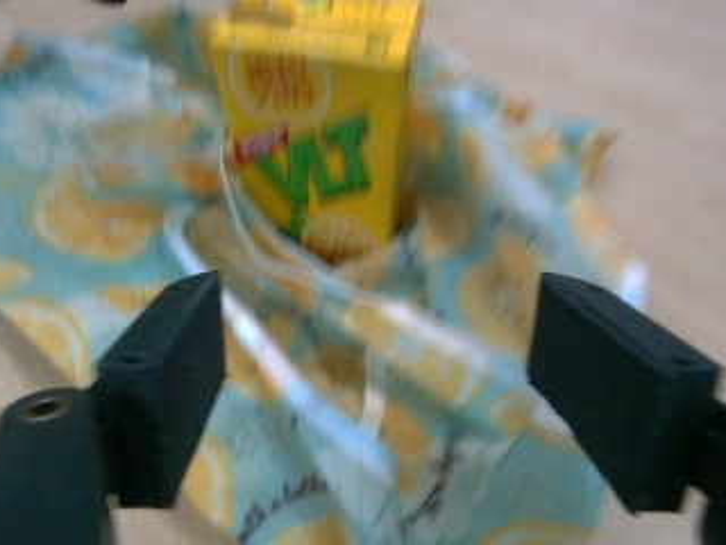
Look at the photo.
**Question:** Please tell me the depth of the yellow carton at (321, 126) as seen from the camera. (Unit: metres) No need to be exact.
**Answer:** 0.17 m, roughly.

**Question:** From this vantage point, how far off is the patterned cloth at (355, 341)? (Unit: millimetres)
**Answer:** 175 mm from the camera.

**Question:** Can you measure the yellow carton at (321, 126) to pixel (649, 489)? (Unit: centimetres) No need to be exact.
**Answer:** My estimate is 14 cm.

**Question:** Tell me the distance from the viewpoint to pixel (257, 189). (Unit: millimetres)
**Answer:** 202 mm, roughly.

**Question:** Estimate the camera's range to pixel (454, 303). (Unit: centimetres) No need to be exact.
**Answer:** About 18 cm.

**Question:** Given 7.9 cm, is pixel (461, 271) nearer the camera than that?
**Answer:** no

